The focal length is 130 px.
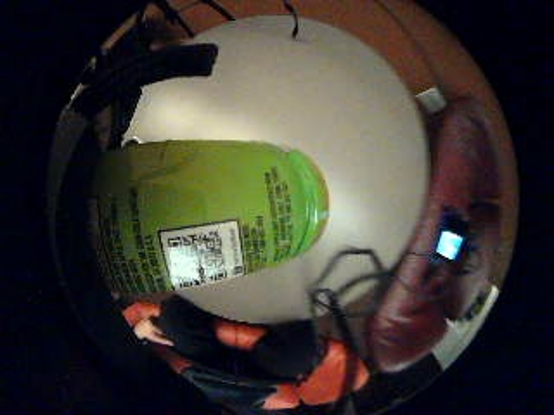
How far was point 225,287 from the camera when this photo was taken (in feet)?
0.741

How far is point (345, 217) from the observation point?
8.36 inches

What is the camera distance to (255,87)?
0.178 metres

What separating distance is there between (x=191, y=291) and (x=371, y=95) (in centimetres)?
59.4

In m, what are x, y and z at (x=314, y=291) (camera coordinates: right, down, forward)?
(0.069, 0.191, 0.232)

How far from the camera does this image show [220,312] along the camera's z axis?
0.237 m

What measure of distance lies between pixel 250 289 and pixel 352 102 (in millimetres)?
416

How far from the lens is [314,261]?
8.75 inches

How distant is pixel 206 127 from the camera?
0.182m

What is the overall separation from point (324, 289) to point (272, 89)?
1.306ft

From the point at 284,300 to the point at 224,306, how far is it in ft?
0.484

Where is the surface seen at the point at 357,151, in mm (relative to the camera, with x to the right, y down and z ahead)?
(133, -85, 200)

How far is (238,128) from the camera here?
7.37 inches

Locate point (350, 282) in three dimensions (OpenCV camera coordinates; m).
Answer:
(0.150, 0.179, 0.230)

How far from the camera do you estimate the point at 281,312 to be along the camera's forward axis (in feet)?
0.778

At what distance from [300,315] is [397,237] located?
0.935 ft

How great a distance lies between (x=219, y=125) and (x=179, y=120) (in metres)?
0.091

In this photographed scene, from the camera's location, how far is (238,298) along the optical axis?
230mm
